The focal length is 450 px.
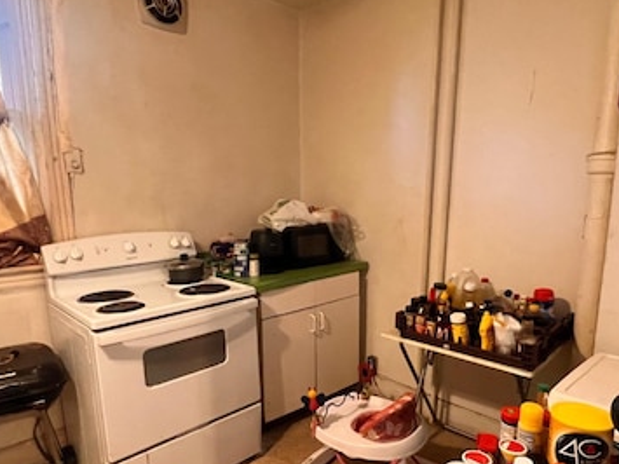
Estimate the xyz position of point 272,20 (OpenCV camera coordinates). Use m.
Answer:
(-0.20, -1.23, 2.78)

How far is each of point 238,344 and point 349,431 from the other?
0.62 meters

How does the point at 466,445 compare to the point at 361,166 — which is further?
the point at 361,166

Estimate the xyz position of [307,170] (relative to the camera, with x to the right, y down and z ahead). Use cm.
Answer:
(0, -38, 296)

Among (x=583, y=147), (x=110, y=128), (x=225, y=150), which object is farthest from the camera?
(x=225, y=150)

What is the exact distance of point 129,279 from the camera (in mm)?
2187

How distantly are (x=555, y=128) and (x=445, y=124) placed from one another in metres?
0.51

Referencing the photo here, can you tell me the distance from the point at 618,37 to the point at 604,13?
21cm

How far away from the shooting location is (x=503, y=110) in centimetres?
208

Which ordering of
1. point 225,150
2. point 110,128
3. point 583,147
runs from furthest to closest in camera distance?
point 225,150
point 110,128
point 583,147

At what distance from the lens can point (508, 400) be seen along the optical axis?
207 cm

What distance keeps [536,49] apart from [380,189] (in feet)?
3.23

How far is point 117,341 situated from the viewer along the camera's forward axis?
159 cm

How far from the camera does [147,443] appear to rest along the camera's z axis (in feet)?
5.57

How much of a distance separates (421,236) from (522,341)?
0.88 m

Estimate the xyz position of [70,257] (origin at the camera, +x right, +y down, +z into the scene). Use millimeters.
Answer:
(-1040, 124, 2001)

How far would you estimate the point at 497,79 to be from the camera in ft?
6.87

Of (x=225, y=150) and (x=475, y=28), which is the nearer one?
(x=475, y=28)

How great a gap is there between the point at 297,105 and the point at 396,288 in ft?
4.36

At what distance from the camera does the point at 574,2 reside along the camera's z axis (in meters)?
1.86

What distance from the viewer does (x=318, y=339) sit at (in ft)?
7.97

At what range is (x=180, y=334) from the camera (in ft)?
5.72
